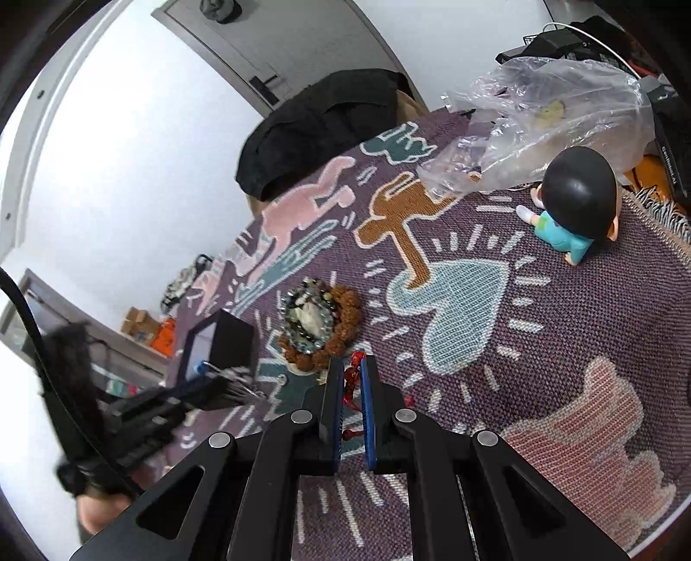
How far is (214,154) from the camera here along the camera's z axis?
135.0 centimetres

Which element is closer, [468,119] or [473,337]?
[473,337]

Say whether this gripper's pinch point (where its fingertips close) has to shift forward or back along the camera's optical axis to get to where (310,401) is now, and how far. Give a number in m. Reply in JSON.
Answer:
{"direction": "back", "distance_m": 0.039}

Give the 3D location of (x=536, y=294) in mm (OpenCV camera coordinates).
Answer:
(142, -2, 167)

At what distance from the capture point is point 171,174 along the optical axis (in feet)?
4.402

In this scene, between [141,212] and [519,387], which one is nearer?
[519,387]

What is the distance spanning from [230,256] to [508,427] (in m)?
0.552

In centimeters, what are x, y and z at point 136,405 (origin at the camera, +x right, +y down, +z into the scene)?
(-13.5, 6.9, 11.7)

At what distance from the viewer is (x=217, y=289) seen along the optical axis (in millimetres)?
524

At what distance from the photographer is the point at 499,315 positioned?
0.179 metres

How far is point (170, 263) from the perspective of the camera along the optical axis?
1.801 metres

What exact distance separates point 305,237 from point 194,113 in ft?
4.983

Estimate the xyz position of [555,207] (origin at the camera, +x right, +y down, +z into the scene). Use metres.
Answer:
(0.137, -0.060, 0.131)

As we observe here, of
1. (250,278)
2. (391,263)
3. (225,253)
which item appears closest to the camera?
(391,263)

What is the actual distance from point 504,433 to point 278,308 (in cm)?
29.7

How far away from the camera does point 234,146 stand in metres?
1.355

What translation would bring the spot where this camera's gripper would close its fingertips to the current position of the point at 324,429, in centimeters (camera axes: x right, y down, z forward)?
(-0.9, 0.4, -5.4)

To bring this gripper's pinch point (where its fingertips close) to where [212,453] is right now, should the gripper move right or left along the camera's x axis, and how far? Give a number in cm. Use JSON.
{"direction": "left", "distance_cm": 3.8}

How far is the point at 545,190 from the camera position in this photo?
133 millimetres

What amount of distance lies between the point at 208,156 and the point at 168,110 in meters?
0.452

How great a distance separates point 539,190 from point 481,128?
14.5cm

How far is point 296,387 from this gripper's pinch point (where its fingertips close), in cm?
15.1

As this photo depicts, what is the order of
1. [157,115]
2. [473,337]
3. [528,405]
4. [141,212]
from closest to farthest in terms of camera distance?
[528,405] < [473,337] < [157,115] < [141,212]

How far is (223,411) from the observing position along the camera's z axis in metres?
0.307

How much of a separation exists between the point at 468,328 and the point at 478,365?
0.106ft

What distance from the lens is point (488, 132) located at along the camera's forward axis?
22.7 centimetres
